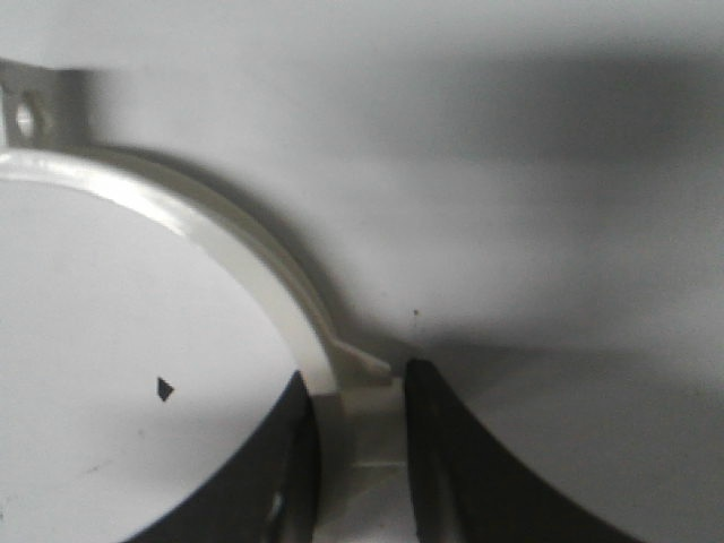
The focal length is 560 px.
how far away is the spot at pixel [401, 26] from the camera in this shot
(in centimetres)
11.4 centimetres.
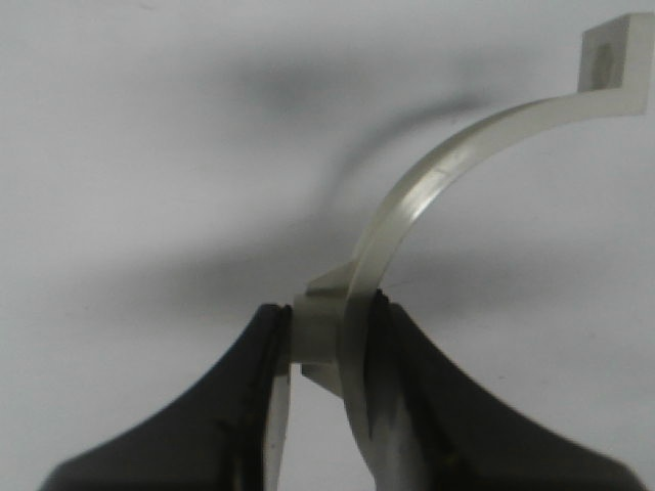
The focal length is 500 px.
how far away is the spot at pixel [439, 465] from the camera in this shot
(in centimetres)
6.3 centimetres.
